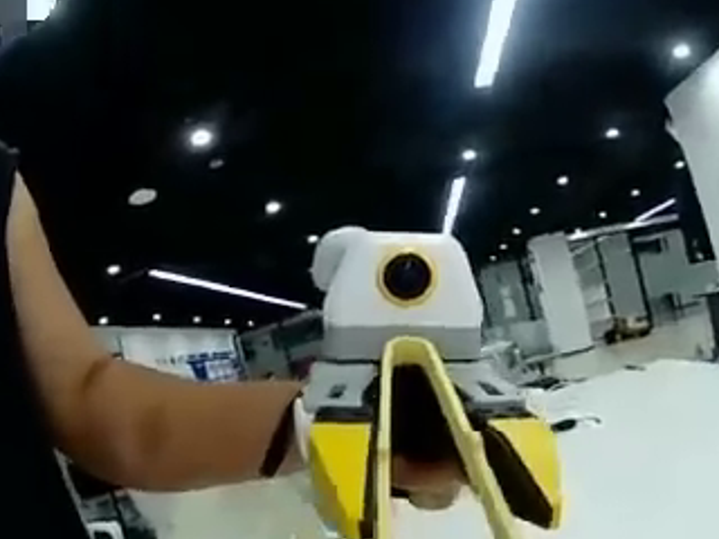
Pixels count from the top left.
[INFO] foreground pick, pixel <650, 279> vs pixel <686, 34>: Pixel <686, 34>.
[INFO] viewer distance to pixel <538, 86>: 10.7 feet.
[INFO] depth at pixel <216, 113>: 10.2 feet.
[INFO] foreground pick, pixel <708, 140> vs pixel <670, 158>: Pixel <708, 140>.
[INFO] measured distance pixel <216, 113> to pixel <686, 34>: 10.7 feet.
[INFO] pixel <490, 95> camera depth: 11.1 feet.
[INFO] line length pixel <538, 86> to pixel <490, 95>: 1.2 feet.
